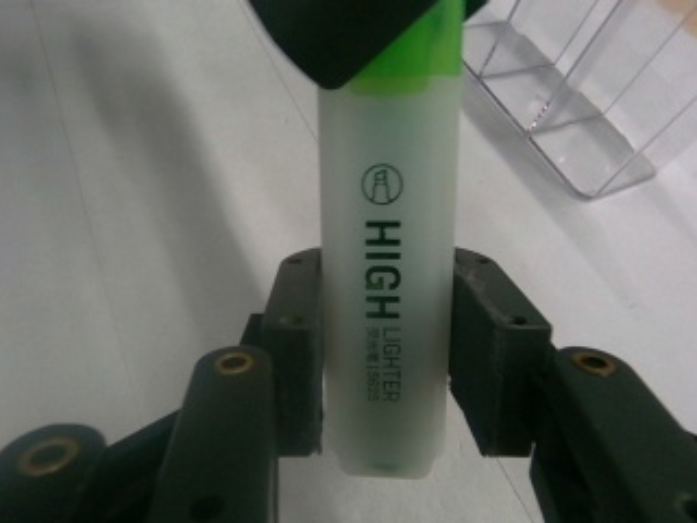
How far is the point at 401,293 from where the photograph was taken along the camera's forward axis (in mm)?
83

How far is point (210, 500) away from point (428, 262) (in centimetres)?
5.1

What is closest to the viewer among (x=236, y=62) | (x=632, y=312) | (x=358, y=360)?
(x=358, y=360)

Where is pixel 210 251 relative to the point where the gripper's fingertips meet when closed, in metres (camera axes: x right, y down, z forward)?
(-0.055, -0.010, 0.050)

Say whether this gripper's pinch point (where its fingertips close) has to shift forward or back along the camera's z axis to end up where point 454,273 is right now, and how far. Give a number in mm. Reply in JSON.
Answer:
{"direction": "back", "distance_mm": 22}

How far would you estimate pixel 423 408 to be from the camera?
8.8 cm

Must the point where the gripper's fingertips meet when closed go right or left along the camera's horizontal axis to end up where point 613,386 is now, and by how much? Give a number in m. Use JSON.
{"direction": "right", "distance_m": 0.029}

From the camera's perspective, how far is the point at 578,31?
0.20 metres

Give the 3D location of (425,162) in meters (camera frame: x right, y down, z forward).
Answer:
(0.012, -0.016, 0.077)

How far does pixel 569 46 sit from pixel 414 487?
0.626 feet

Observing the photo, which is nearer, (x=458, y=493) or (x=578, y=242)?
(x=458, y=493)

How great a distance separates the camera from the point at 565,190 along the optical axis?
21.7cm

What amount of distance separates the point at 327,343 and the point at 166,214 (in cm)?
10.3

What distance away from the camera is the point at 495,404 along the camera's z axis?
0.243 feet

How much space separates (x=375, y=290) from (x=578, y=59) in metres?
0.17

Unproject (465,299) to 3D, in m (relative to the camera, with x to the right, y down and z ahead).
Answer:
(0.021, 0.007, 0.085)

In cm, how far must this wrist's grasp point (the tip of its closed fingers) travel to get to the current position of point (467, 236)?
8.9

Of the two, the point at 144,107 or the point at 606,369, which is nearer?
the point at 606,369

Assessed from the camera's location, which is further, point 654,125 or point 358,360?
point 654,125

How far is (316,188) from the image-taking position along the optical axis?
187 millimetres

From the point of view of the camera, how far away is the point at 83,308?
143 mm

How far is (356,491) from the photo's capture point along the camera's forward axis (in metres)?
0.13

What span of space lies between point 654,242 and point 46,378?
238 millimetres

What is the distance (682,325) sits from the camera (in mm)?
189

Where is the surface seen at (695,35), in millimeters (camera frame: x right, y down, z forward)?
(115, -75, 157)

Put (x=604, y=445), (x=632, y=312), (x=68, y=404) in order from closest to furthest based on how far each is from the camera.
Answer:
1. (x=604, y=445)
2. (x=68, y=404)
3. (x=632, y=312)

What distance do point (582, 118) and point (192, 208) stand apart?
0.16m
